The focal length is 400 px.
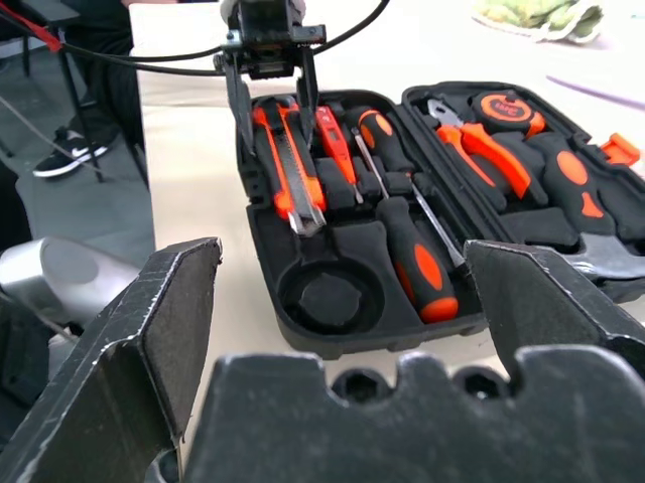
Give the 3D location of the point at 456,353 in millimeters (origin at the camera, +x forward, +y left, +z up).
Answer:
(222, -78, -66)

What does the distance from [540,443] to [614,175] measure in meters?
0.34

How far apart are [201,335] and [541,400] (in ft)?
0.20

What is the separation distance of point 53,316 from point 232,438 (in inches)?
15.66

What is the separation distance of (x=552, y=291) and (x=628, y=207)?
277 mm

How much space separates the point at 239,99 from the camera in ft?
0.91

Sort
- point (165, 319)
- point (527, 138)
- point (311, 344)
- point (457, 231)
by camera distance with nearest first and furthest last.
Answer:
point (165, 319) → point (311, 344) → point (457, 231) → point (527, 138)

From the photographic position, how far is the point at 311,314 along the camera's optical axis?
21.2cm

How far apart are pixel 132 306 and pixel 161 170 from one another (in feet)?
0.91

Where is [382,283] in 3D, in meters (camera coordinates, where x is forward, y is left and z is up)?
(0.224, -0.037, -0.026)

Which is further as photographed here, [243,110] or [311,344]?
[243,110]

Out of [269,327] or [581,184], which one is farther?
[581,184]

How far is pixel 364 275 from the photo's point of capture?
23.3cm

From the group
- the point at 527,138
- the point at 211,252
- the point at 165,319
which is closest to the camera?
the point at 165,319

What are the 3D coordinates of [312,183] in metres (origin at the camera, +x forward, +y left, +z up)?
(0.261, 0.003, 0.035)

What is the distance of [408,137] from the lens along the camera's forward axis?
0.32 metres

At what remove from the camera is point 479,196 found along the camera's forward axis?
26.8 centimetres

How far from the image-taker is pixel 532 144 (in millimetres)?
326

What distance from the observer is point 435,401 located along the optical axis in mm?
47

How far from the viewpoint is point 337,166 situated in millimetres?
295

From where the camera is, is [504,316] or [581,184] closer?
[504,316]

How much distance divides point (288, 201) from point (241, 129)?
70 mm

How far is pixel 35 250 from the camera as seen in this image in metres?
0.36
